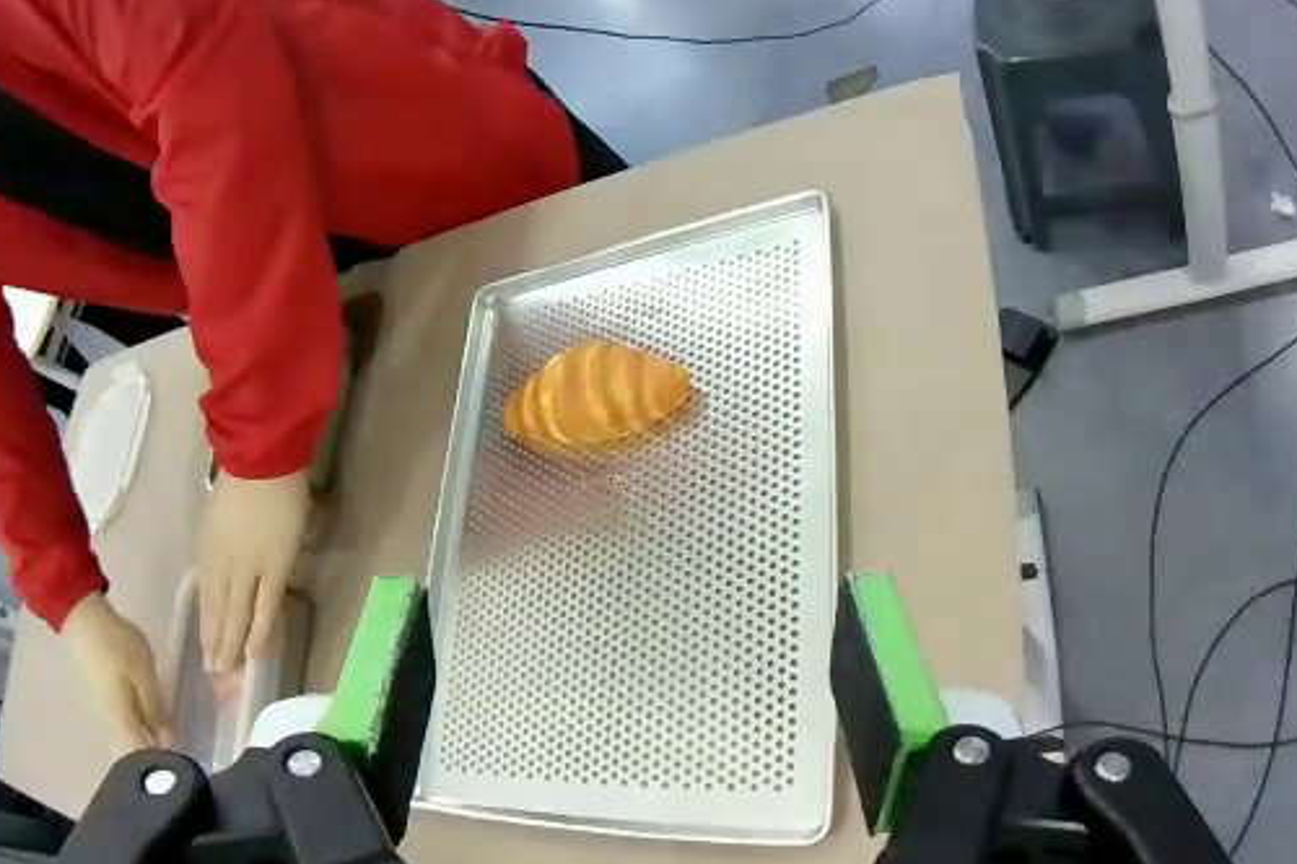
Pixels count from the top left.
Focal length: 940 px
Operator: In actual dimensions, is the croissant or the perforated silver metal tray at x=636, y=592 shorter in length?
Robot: The croissant.
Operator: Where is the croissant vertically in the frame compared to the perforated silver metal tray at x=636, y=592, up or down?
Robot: Up.
